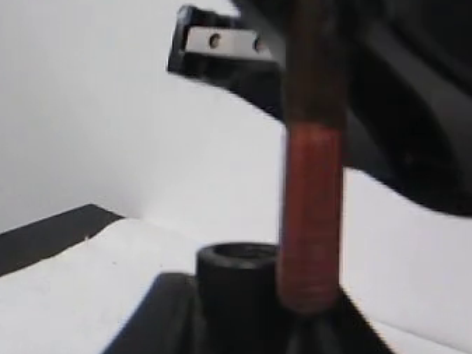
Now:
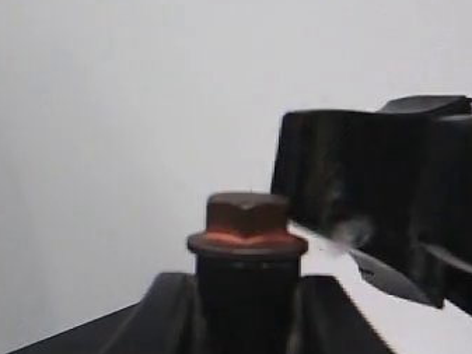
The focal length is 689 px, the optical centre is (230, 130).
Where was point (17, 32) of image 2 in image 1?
out of view
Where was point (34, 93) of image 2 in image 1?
out of view
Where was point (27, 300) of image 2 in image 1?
out of view
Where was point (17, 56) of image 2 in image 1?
out of view
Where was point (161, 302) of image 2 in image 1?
on the gripper
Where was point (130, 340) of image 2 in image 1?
on the gripper
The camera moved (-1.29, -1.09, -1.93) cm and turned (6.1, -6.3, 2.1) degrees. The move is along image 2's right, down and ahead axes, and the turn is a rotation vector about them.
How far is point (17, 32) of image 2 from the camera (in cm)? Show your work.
Match in image 1: out of view, so can't triangulate
Estimated depth ~ 100.8 cm
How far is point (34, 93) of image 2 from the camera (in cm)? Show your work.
Match in image 1: out of view, so can't triangulate
Estimated depth ~ 100.6 cm
